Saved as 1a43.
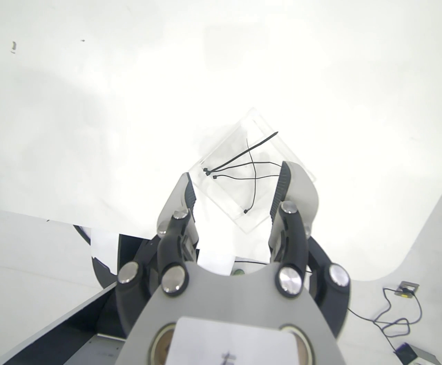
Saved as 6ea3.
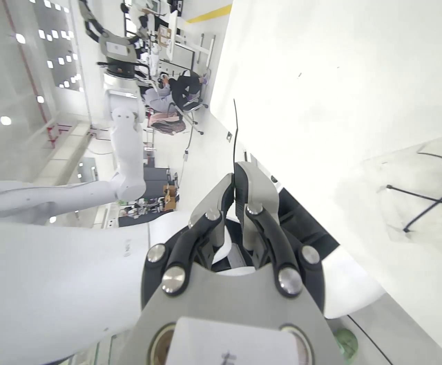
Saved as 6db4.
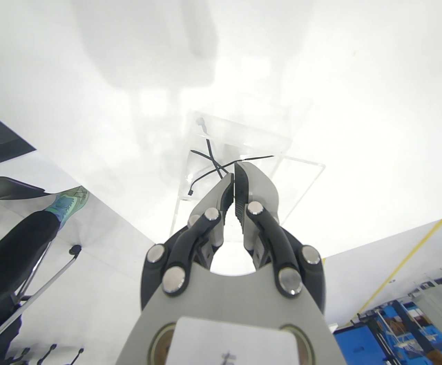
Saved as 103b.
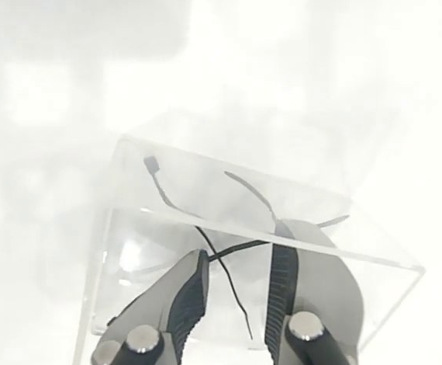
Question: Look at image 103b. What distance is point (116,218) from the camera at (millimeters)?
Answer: 127

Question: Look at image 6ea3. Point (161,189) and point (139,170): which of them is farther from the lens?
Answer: point (161,189)

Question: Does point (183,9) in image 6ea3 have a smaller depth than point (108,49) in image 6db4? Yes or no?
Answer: No

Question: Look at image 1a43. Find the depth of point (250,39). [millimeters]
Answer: 160

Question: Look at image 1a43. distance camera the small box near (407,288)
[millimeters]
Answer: 1022

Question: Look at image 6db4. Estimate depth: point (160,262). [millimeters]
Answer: 65

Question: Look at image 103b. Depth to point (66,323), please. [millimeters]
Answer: 144

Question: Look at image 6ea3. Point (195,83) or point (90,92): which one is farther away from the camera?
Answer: point (90,92)

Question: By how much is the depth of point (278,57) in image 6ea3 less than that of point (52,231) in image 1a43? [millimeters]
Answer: 648

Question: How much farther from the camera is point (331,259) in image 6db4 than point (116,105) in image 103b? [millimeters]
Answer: 1831

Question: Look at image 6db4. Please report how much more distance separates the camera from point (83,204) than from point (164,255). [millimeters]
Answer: 789

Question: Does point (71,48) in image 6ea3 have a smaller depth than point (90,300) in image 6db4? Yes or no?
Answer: No

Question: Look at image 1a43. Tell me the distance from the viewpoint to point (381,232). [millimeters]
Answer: 206

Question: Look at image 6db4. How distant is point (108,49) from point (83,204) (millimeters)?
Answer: 1114

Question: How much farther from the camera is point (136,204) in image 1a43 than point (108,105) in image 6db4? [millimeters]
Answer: 109

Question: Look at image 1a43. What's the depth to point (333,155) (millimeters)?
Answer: 185

